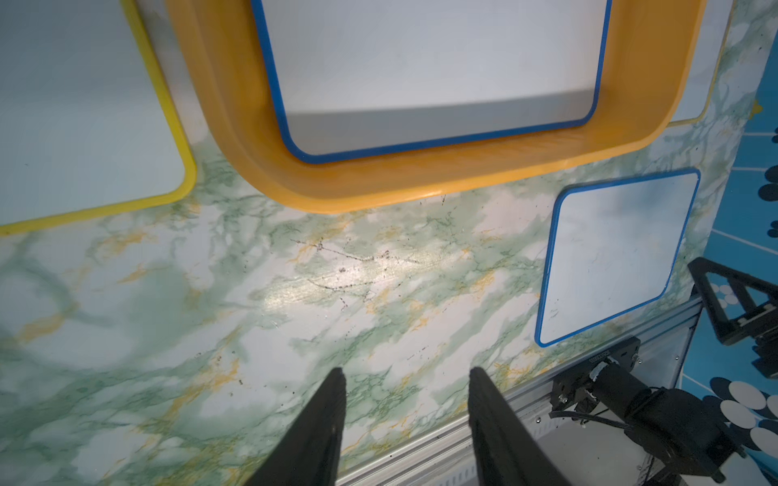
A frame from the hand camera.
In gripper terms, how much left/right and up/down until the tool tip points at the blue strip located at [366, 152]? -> Left by 1.0 inches, then up by 1.7 inches.
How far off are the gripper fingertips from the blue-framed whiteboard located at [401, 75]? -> Around 7.3 inches.
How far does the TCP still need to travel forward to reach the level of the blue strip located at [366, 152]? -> Around 5.7 inches.
